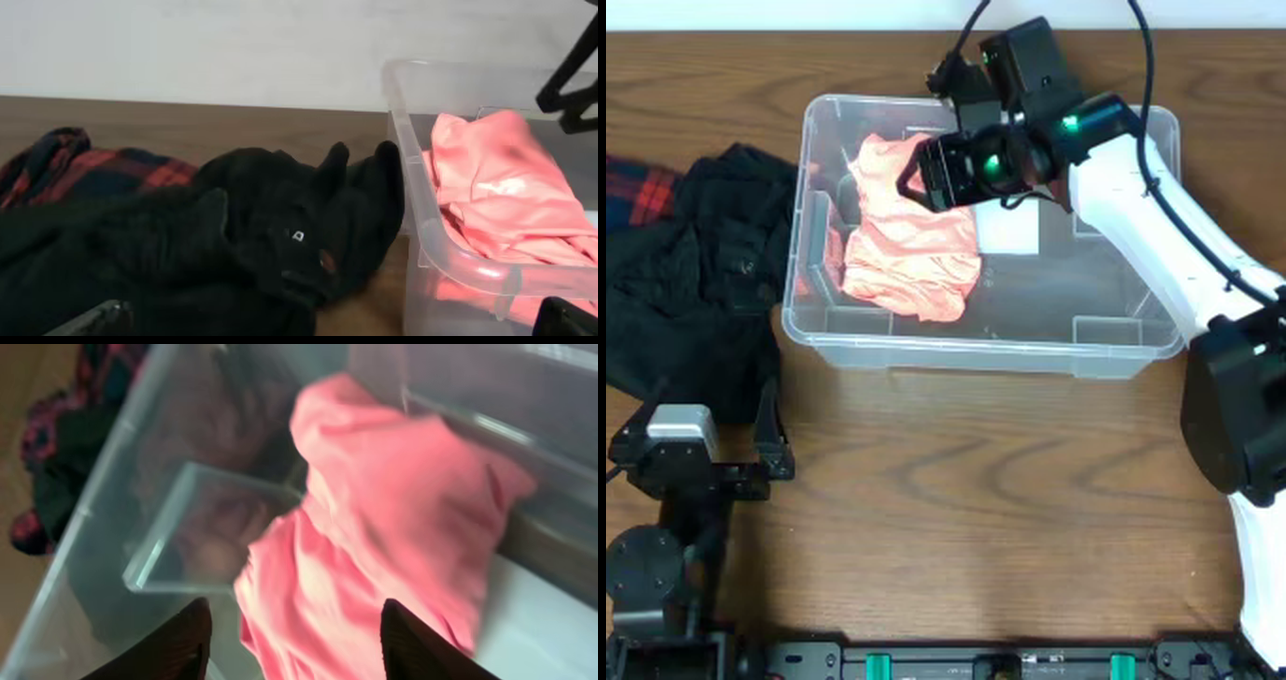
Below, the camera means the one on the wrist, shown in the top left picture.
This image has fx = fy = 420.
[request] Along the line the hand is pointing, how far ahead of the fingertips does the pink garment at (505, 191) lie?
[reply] About 0.245 metres
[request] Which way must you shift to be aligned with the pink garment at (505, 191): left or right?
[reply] Right
